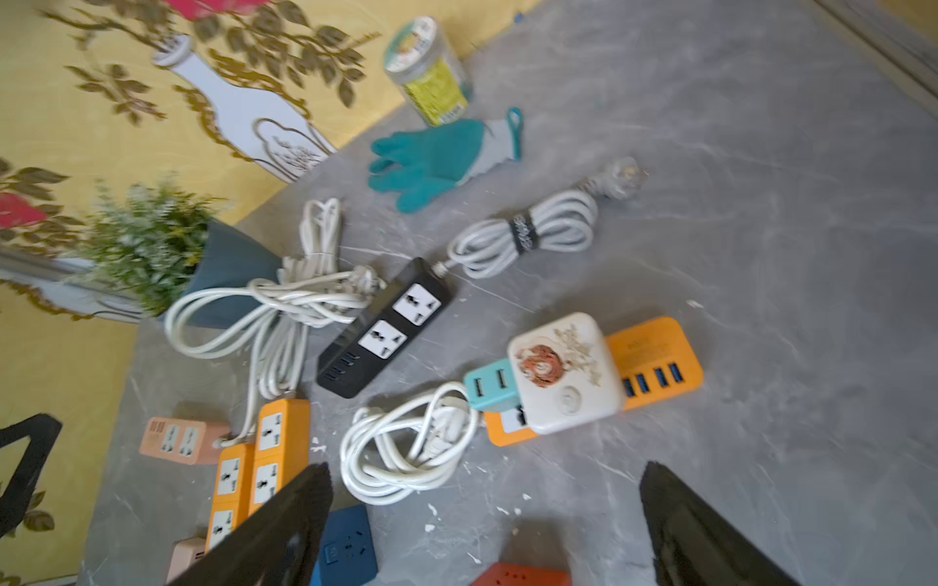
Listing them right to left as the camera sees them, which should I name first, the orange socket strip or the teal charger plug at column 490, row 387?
the orange socket strip
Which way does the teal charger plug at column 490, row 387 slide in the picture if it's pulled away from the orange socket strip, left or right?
left
